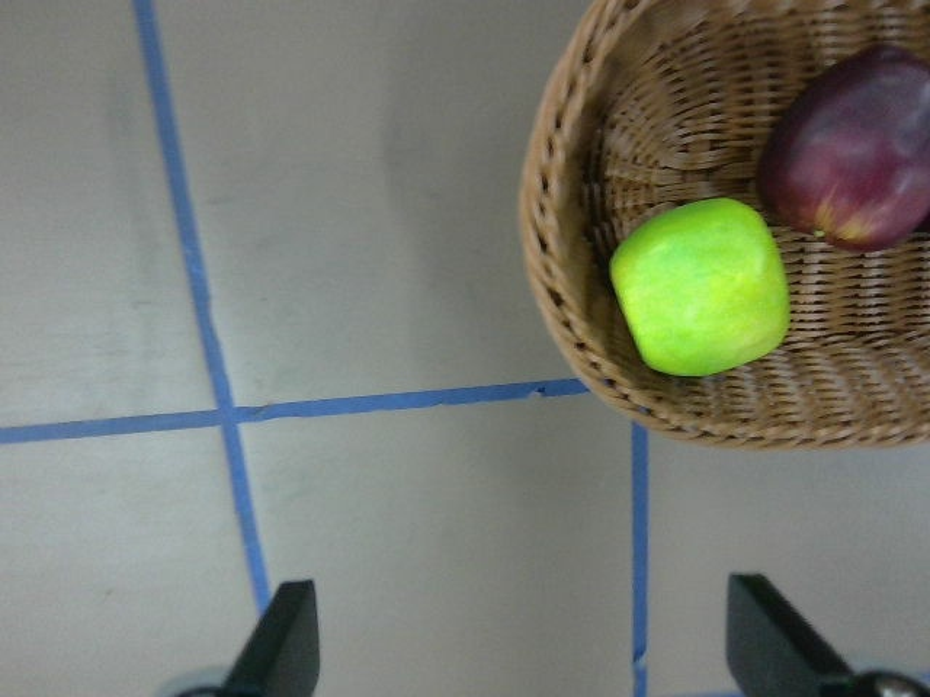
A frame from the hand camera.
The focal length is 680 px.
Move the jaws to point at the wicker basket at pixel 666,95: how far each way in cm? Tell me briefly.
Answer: About 8.5 centimetres to the right and 16.3 centimetres up.
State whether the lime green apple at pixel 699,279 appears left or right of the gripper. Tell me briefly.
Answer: Right for the lime green apple at pixel 699,279.
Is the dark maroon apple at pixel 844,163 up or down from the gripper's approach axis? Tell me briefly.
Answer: It's up in the gripper's frame.
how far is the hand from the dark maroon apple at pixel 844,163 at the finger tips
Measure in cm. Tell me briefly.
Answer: roughly 24.5 centimetres
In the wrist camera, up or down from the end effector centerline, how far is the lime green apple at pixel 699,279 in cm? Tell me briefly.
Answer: Around 7.2 centimetres up, I think.
